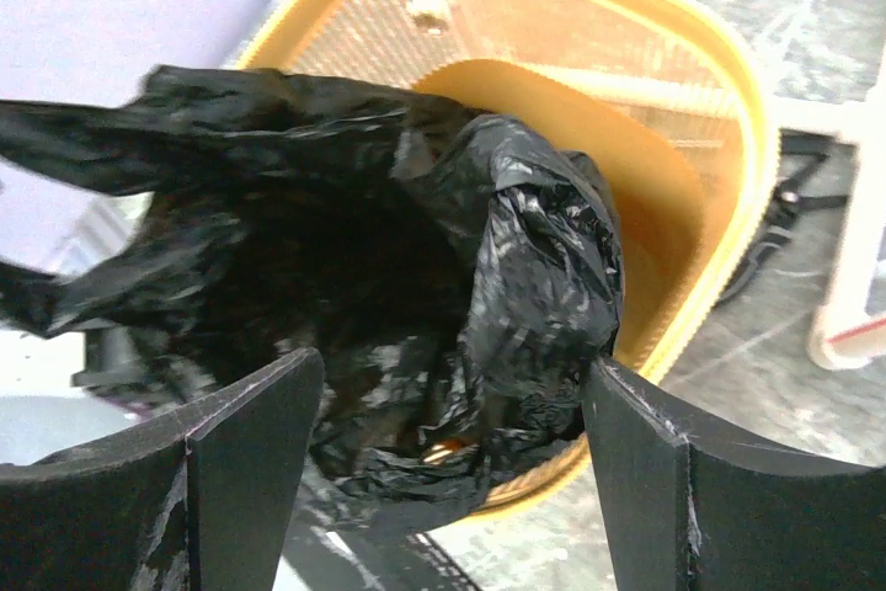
Question: lateral offset of the trash bag at (375, 228) from the gripper fingers?
Answer: Left 1.5 in

Question: is it lined up with the trash bin at (666, 117) within 1.8 in or not
Answer yes or no.
Answer: No

Question: Would the trash bin at (666, 117) remain out ahead of the end effector after it moves 3.8 in forward? Answer yes or no.
Answer: Yes

